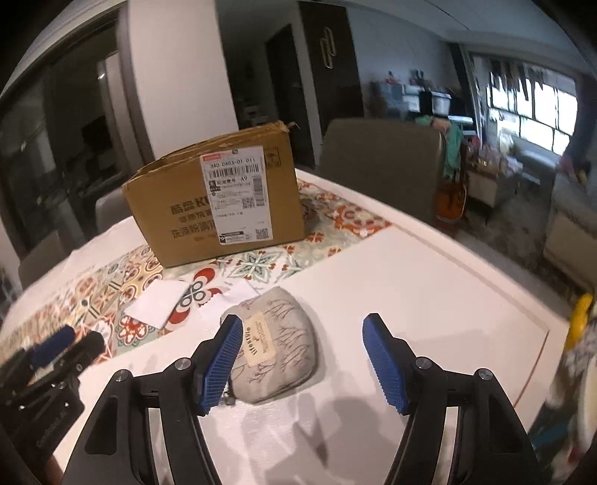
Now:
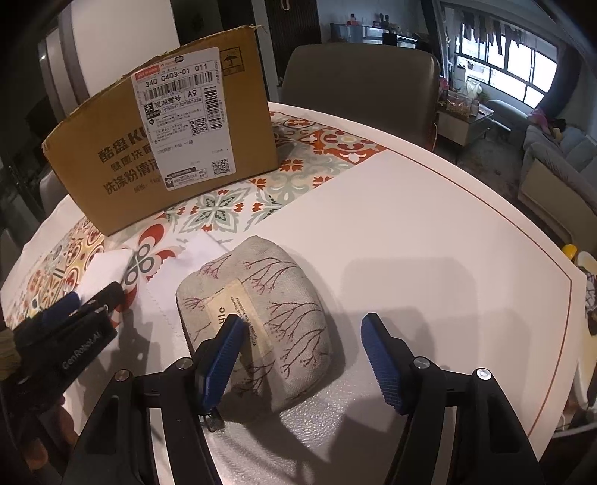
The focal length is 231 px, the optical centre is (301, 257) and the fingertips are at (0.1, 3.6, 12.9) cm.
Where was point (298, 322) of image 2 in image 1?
[295, 339]
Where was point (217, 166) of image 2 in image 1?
[259, 233]
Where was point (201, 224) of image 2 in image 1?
[243, 274]
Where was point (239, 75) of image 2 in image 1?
[277, 169]
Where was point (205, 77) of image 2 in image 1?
[253, 168]
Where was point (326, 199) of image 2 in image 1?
[336, 267]
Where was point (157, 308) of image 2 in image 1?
[204, 325]
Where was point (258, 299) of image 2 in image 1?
[272, 324]
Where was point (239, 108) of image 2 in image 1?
[277, 193]
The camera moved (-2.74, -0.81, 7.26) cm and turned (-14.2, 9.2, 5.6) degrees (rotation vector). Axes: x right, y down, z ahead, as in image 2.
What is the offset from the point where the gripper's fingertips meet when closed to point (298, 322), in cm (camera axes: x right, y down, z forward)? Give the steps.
In image 1: (295, 339)
Lens distortion: too large to triangulate
Estimated depth ≈ 10.3 cm
Right of the camera = (x − centre x) × depth ÷ focal length = (298 − 301) × 10.3 ÷ 231 = -0.1 cm
Down from the camera = (y − centre y) × depth ÷ focal length = (322 − 257) × 10.3 ÷ 231 = 2.9 cm
From the fingertips = (right, down, depth) − fingertips = (-0.1, 2.9, 10.3) − (0.1, 3.6, 12.9) = (-0.2, -0.7, -2.6) cm
Would closing now pinch that exact spot? maybe
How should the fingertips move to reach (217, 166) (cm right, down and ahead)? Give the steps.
In image 1: (259, 233)
Lens distortion: too large to triangulate
Estimated depth ≈ 19.7 cm
Right of the camera ≈ -8.0 cm
Down from the camera ≈ -8.6 cm
From the fingertips = (right, down, depth) − fingertips = (-8.0, -8.6, 19.7) − (0.1, 3.6, 12.9) = (-8.1, -12.2, 6.8) cm
Would closing now pinch that exact spot? no
